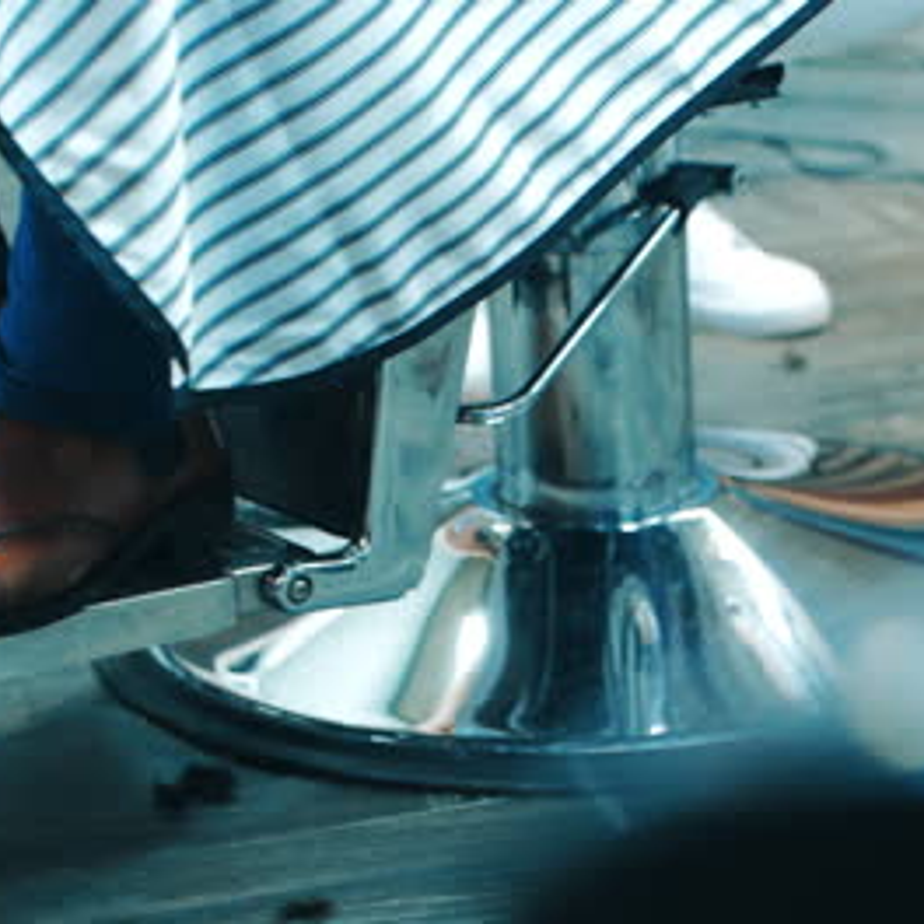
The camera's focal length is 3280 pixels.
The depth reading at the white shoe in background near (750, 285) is 9.4ft.
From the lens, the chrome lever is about 6.5ft away.
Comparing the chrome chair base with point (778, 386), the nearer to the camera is the chrome chair base.
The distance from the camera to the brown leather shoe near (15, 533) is 5.9ft.
